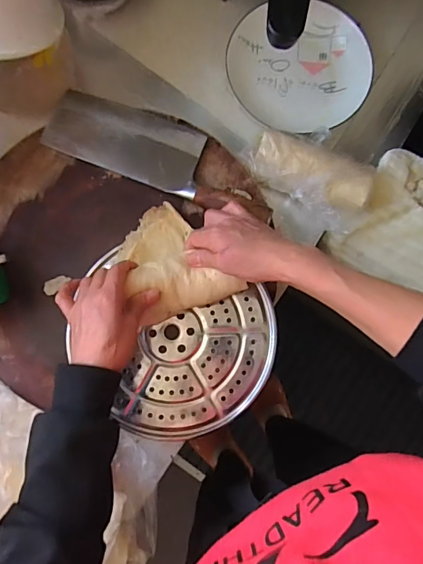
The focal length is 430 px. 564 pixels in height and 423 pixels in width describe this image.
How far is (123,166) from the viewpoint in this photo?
1.814 ft

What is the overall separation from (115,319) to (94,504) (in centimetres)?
16.6

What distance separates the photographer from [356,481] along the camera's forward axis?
0.308 meters

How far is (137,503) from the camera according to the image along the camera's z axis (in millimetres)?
530

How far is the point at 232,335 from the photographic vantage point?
532 mm

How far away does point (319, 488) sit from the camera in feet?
1.060

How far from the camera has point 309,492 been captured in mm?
326

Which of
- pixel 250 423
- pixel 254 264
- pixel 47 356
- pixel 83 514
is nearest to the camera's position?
pixel 83 514

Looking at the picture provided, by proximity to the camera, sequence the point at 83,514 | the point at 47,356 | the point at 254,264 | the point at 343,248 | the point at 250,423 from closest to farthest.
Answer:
the point at 83,514, the point at 254,264, the point at 47,356, the point at 343,248, the point at 250,423

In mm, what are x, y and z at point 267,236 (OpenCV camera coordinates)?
(59, -47, 450)

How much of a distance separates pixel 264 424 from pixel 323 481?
994 millimetres

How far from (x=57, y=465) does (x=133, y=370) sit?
17.7 centimetres

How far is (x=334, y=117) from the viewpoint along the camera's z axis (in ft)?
1.973

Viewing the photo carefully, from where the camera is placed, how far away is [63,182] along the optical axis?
556mm

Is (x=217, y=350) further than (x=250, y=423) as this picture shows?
No

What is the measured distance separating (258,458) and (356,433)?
336 millimetres

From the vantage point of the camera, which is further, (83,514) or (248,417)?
(248,417)

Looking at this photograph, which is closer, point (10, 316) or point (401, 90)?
point (10, 316)

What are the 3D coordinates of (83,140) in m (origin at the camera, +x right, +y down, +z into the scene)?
(-0.164, -0.182, 0.557)

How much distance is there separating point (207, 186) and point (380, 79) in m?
0.328

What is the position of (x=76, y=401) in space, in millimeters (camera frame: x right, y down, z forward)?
(-122, 108, 390)

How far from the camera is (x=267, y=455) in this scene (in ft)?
4.182

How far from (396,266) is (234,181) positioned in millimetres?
250
